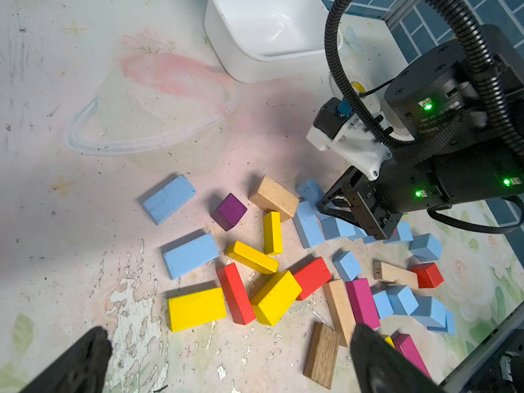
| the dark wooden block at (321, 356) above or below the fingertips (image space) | below |
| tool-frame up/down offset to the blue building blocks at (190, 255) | 104 mm down |
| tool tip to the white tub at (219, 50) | 400 mm |
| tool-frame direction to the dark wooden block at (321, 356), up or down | down |
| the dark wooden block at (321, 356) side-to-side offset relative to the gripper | 112 mm to the right |
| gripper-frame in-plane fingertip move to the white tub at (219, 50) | 15 mm to the left and 91 mm up |
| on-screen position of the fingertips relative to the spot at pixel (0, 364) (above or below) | above |
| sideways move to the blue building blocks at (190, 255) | 43 mm to the left |
